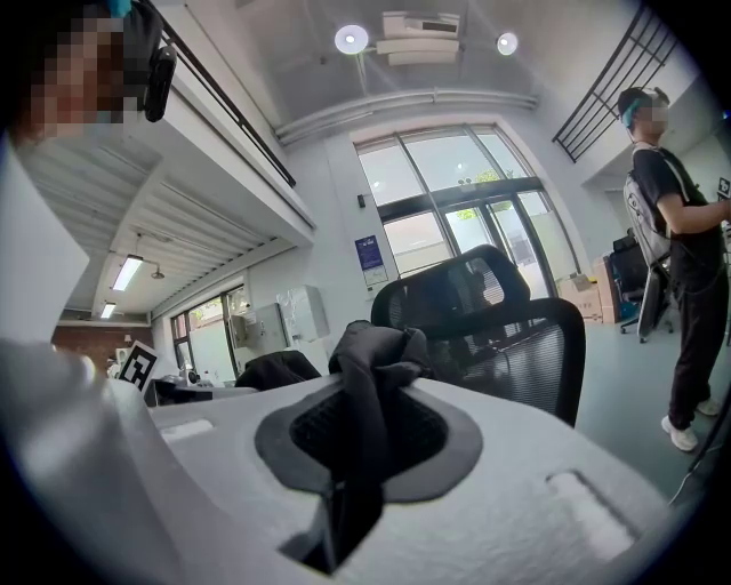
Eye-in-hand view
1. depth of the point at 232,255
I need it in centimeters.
248.1 centimeters.
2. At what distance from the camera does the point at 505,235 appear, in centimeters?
239.7 centimeters.
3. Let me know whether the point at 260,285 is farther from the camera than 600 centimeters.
No.
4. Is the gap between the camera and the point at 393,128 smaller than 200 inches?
Yes.
